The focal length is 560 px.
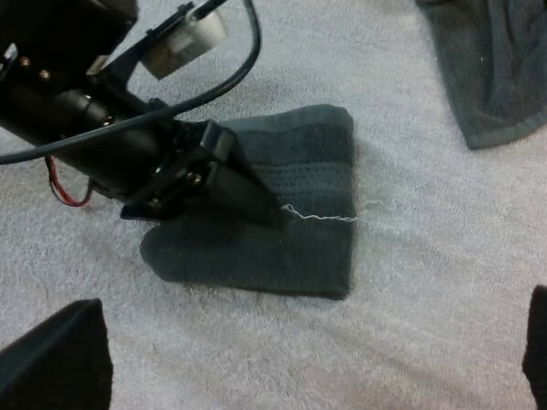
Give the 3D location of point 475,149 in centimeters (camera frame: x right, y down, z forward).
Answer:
(16.4, -4.5, 45.4)

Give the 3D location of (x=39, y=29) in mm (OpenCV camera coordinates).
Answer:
(-111, -83, 270)

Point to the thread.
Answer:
(320,219)

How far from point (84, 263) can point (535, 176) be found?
367mm

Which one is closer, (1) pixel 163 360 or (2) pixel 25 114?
(2) pixel 25 114

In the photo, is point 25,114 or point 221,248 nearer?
point 25,114

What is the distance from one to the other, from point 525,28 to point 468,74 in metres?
0.061

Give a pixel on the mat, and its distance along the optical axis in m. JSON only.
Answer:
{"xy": [425, 282], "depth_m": 0.419}

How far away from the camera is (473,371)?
0.390m

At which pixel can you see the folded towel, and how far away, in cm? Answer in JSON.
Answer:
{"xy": [296, 256], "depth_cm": 43.3}

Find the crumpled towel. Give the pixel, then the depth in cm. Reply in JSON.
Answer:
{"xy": [507, 72], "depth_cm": 46.7}

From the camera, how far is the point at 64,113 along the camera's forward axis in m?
0.308

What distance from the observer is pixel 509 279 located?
1.351 feet

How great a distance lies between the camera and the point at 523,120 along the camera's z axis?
452mm

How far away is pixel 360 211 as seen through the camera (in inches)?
17.63

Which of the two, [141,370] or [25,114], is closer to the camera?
[25,114]

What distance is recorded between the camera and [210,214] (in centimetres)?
44.8

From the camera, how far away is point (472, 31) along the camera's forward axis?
1.624 ft

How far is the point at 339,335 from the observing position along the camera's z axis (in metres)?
0.410

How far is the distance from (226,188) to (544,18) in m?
0.314

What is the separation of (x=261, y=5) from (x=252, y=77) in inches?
3.28
